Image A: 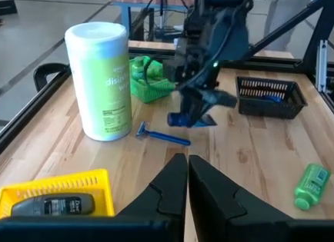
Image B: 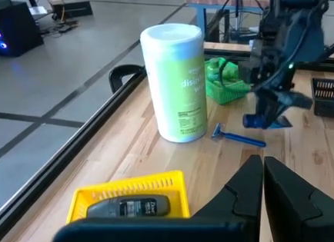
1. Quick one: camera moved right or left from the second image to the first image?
right
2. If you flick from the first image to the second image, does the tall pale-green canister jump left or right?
right
